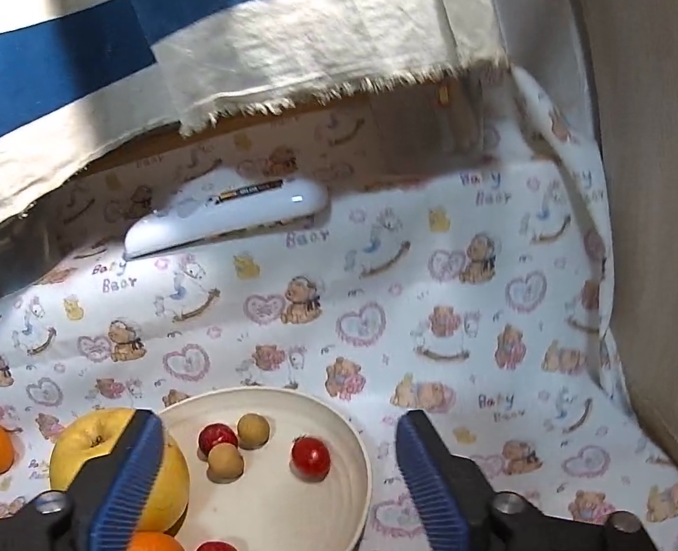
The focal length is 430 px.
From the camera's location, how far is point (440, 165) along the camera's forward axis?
0.289m

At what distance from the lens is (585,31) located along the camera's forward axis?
0.232 meters

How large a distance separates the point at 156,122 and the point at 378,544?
317 mm

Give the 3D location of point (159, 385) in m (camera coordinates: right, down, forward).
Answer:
(-0.139, 0.086, 0.306)

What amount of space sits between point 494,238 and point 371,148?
13.3 cm

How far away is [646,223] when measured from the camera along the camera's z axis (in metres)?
0.233

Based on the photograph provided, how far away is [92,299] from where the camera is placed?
0.877 feet

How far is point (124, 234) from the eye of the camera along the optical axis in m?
0.339

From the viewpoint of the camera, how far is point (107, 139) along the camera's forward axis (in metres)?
0.263

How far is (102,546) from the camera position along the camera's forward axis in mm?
58

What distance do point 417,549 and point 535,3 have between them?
14.95 inches

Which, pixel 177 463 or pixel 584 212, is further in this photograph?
pixel 584 212

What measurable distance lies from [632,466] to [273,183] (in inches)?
11.79

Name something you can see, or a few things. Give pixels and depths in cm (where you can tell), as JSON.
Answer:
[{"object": "small red fruit", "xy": [216, 438], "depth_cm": 27.0}, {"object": "red cherry tomato", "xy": [310, 457], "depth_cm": 24.8}, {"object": "big yellow apple", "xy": [85, 449]}, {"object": "cream plate", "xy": [337, 533], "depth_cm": 20.7}]

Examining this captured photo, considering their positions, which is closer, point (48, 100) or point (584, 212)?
point (48, 100)

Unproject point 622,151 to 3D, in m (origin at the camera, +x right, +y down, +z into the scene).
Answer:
(0.196, -0.086, 0.238)

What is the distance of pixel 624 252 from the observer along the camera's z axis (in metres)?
0.261

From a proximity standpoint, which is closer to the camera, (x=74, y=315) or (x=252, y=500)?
(x=252, y=500)
